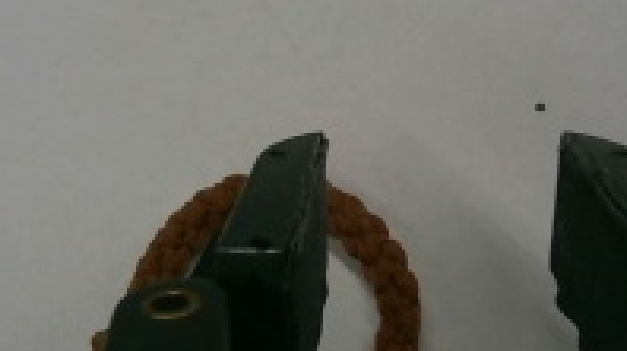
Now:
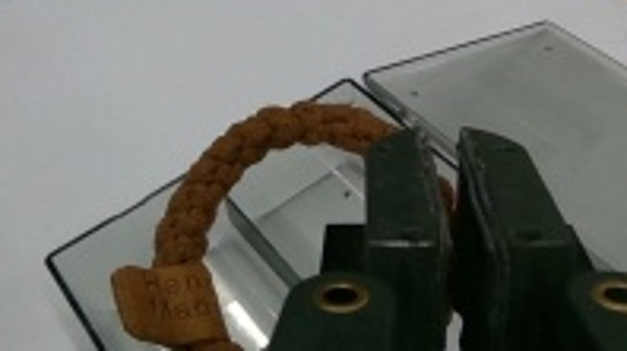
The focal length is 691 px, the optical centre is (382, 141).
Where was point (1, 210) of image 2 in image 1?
out of view
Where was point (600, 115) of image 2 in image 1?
out of view
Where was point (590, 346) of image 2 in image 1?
on the gripper
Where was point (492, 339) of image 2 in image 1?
on the gripper
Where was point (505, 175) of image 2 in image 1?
on the gripper
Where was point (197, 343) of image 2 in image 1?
on the gripper
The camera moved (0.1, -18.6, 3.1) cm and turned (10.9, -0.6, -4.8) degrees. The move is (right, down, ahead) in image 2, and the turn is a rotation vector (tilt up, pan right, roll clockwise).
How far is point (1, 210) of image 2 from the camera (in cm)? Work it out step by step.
Same point in image 1: out of view, so can't triangulate
Estimated depth: about 28.4 cm
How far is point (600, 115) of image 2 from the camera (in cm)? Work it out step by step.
Same point in image 1: out of view, so can't triangulate
Estimated depth: about 29.8 cm
